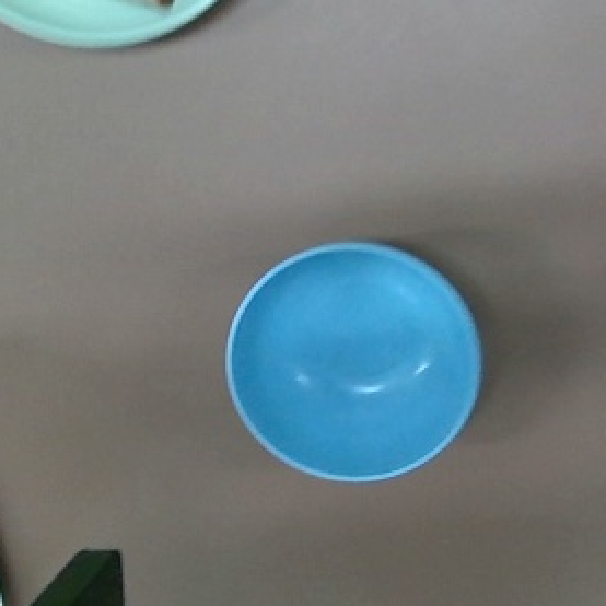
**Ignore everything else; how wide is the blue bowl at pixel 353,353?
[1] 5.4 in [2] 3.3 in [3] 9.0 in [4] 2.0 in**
[1]

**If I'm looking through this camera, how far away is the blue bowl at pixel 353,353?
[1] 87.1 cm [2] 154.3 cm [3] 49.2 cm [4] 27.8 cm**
[3]

